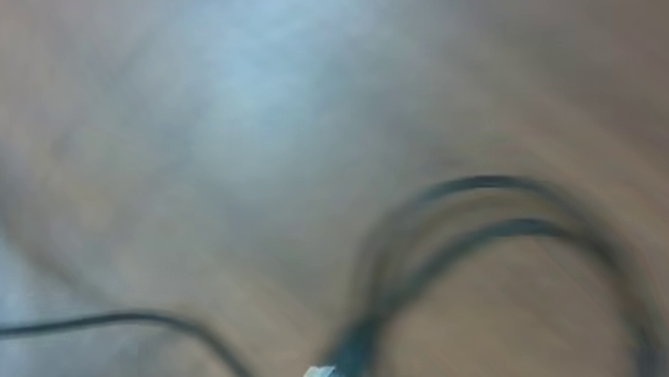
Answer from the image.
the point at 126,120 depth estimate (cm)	22
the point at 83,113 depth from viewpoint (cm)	22
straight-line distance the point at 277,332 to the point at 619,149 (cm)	12
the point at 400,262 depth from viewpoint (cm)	18
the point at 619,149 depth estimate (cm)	17
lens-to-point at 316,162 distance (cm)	20
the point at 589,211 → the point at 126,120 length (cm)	17
